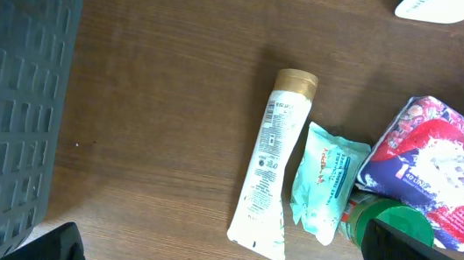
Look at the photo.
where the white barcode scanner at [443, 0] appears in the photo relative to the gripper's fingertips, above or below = above
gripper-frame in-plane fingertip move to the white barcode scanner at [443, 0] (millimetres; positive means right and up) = (249, 70)
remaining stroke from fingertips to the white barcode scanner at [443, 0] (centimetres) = 28.6
